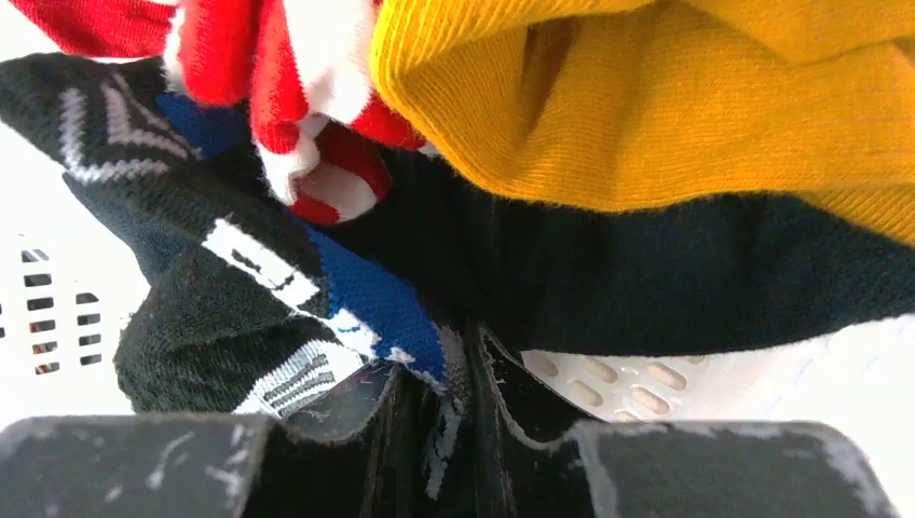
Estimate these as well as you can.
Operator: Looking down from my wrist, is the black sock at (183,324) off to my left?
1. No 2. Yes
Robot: 2. Yes
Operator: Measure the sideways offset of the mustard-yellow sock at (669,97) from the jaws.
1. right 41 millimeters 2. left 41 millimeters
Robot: 1. right 41 millimeters
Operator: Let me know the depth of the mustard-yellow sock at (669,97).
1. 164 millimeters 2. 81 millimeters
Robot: 2. 81 millimeters
